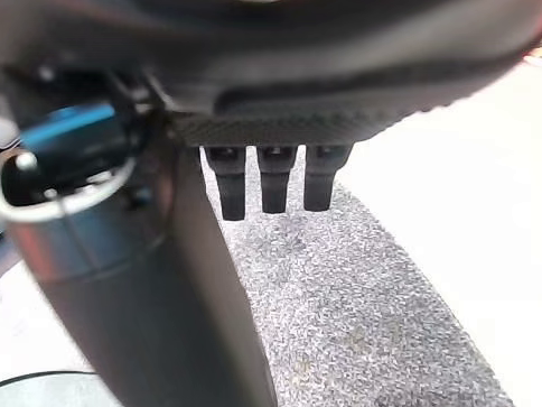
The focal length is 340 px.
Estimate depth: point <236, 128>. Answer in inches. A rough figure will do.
3 in
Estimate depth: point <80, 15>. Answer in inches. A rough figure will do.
2 in
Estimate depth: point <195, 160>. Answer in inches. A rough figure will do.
3 in
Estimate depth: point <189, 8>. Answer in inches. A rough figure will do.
2 in
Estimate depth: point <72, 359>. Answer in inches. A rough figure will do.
24 in
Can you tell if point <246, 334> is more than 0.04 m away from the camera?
Yes
